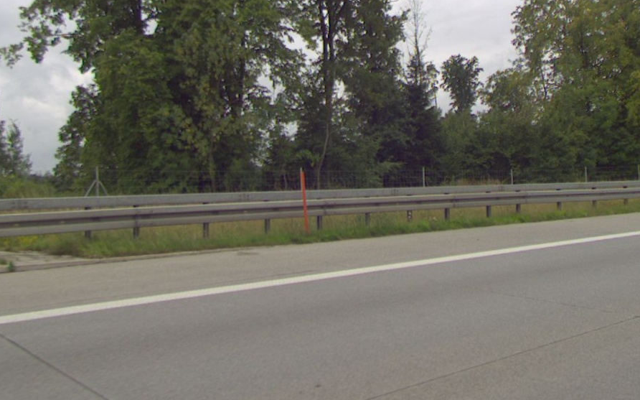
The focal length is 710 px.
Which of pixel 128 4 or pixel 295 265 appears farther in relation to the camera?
pixel 128 4

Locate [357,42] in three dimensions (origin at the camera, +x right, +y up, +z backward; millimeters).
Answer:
(2290, 9159, -42666)

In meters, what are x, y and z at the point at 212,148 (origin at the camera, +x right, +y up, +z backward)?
(-5.12, 2.37, -33.93)

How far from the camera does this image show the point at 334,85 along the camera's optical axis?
44.9 meters

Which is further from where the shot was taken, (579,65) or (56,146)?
(579,65)

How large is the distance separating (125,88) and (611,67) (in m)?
43.4

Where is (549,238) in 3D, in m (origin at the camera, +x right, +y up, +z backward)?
(4.27, -0.69, -13.28)

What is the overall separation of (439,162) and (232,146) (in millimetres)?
21000

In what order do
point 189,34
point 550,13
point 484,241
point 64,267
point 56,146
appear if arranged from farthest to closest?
point 550,13 → point 56,146 → point 189,34 → point 484,241 → point 64,267

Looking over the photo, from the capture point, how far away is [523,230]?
1476 centimetres

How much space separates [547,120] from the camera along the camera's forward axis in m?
51.3

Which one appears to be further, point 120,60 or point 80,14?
point 80,14

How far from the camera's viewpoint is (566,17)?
2308 inches

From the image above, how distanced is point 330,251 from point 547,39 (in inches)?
2030

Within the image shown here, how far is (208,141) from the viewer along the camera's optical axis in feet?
110

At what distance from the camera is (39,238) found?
1257 cm

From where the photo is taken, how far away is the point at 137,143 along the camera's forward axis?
124 ft

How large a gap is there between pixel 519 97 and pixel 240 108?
98.5 feet

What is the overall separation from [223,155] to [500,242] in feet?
80.8

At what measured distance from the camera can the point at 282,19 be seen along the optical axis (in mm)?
34593

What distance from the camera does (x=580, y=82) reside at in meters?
56.6

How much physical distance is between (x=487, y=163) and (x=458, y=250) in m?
42.1

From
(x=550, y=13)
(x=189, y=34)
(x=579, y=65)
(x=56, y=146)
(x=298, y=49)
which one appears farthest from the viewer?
(x=550, y=13)
